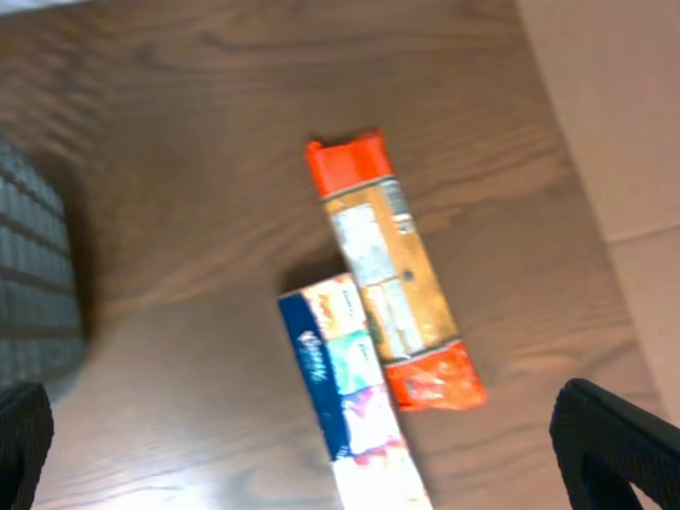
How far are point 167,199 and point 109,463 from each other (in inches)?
10.54

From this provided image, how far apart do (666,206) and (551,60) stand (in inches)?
8.48

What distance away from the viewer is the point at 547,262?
542 mm

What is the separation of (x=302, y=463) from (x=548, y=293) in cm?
32.9

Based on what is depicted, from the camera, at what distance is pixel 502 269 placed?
1.741ft

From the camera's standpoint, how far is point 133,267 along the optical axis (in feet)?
1.498

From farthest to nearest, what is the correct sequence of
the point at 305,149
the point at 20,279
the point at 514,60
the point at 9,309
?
the point at 514,60, the point at 305,149, the point at 20,279, the point at 9,309

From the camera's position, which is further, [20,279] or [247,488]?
[247,488]

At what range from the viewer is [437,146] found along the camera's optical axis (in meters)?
0.538

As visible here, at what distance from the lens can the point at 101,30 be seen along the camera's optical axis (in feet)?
1.598

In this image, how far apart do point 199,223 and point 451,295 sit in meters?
0.284

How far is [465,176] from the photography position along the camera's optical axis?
1.768ft

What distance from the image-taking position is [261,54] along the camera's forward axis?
516 millimetres

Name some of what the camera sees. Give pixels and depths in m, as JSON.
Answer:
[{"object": "blue pack", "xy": [344, 390], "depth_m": 0.417}, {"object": "orange pack", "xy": [391, 276], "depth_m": 0.469}]

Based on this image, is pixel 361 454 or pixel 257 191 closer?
pixel 361 454

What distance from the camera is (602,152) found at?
1.735ft

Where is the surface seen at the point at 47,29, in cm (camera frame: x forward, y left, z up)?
(47.7, 32.2, 24.9)

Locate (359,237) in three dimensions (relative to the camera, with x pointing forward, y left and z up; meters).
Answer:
(0.473, -0.018, 0.018)
